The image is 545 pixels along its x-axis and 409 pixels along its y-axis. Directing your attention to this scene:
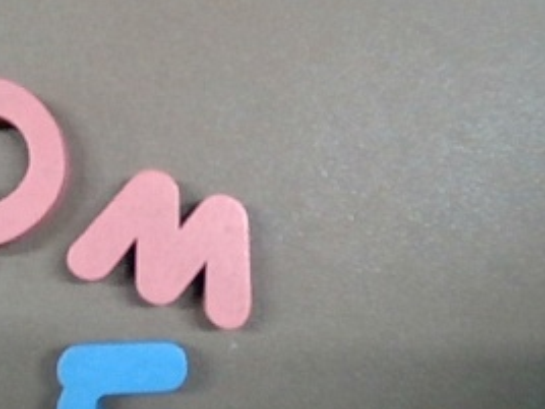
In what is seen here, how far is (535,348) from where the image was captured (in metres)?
0.165

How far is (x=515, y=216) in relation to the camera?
0.548 ft

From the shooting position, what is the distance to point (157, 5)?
0.159m

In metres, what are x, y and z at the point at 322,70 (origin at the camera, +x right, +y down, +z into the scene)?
(0.010, -0.028, 0.164)

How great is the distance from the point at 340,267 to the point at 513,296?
3.6 centimetres

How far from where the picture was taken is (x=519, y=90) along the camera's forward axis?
17.0cm

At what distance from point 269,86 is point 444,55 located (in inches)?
1.50

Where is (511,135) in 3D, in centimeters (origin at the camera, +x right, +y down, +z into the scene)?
(5.0, -1.5, 16.9)

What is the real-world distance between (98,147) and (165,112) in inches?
0.60

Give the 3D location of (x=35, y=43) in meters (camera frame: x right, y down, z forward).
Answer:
(-0.048, -0.033, 0.155)

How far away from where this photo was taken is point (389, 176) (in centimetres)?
16.4

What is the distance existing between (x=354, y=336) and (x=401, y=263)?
17mm

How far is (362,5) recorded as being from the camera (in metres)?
0.166

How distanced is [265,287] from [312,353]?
0.016 m

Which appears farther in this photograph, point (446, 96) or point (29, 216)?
point (446, 96)

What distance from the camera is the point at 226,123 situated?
0.159m

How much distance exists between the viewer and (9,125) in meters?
0.151

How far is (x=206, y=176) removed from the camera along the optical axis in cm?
15.8
